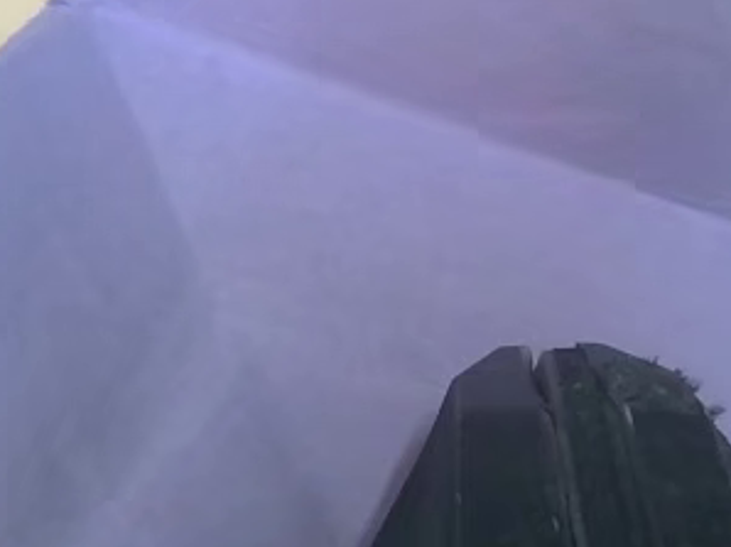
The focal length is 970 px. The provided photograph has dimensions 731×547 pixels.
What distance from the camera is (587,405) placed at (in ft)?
0.23

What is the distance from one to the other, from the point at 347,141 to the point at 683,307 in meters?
0.04

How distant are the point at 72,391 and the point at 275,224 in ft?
0.10

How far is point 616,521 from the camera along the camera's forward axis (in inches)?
2.38

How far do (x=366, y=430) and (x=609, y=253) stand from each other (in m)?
0.04

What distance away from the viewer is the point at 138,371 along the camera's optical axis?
9.6 cm

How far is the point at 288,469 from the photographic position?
92 millimetres

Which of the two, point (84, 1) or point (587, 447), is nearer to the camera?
point (587, 447)

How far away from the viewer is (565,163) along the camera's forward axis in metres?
0.12

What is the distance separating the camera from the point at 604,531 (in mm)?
60

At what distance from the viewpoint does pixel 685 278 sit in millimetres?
110

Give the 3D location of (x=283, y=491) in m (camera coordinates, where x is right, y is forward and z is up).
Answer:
(-0.007, 0.091, -0.020)

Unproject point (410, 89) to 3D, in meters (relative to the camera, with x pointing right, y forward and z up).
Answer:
(0.006, 0.123, 0.023)

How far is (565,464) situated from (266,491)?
34mm

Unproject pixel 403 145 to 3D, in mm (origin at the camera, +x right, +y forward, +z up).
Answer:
(5, 119, 16)

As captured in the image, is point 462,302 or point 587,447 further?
point 462,302

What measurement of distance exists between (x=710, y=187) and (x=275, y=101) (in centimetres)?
5.4

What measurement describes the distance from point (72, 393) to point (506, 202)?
0.05 meters

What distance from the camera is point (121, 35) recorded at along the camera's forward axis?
0.12 meters

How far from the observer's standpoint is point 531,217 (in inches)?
4.52
